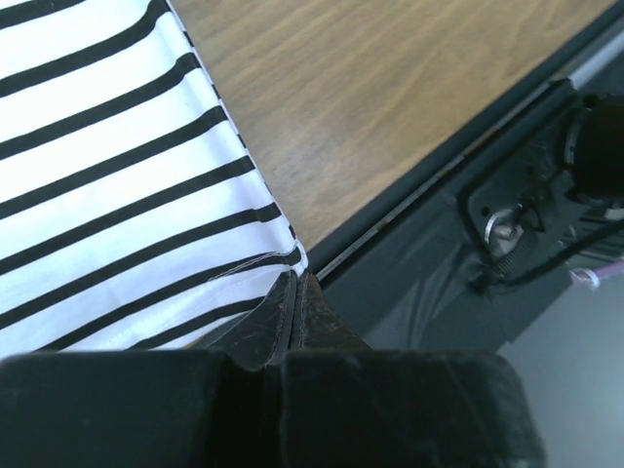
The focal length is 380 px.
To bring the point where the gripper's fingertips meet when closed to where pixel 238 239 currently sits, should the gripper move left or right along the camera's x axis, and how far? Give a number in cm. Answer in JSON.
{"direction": "left", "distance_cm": 2.8}

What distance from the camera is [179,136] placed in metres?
0.15

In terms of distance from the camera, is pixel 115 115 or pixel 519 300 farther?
pixel 519 300

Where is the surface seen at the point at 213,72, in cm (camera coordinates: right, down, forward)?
(-4.2, -6.9, 15.8)

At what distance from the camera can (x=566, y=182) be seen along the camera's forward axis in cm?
23.5

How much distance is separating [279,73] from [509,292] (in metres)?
0.19

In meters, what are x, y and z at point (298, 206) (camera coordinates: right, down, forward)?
(-0.008, -0.016, 0.184)

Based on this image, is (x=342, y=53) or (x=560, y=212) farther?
(x=560, y=212)

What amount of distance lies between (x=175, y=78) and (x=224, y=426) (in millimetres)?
145

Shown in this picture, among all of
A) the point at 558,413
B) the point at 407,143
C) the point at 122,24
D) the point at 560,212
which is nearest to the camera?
the point at 122,24

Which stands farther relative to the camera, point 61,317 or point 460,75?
point 460,75

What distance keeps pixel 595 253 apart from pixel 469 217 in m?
0.13

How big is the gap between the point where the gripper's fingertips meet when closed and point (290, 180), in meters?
0.05

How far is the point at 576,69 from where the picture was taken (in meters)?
0.24

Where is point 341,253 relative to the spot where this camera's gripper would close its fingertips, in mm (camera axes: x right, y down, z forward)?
(20, -9, 53)

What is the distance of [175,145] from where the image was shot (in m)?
0.16

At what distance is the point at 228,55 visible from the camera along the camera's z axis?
0.16 metres

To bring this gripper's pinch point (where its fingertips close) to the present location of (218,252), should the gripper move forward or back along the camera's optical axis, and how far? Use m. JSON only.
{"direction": "forward", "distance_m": 0.020}

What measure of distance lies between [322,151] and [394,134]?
1.63 inches

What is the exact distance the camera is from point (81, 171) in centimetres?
14.6

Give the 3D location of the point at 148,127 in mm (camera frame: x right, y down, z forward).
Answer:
(-66, -45, 151)

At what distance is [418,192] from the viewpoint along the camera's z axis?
21.5cm

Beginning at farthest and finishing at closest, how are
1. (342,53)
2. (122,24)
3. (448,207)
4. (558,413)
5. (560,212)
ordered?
(558,413)
(560,212)
(448,207)
(342,53)
(122,24)

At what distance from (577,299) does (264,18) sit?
11.07 inches

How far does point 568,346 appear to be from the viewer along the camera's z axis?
0.28 metres

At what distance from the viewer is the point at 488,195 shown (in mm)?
221

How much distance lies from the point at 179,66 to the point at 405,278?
0.15 metres
